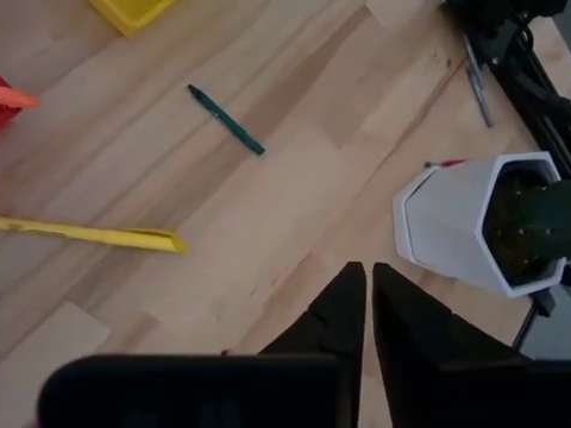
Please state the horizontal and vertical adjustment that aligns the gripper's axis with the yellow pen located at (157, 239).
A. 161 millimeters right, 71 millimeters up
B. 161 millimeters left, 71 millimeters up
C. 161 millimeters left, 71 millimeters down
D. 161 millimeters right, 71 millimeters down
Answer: C.
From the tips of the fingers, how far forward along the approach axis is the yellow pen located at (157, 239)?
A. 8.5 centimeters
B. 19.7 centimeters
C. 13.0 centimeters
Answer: B.
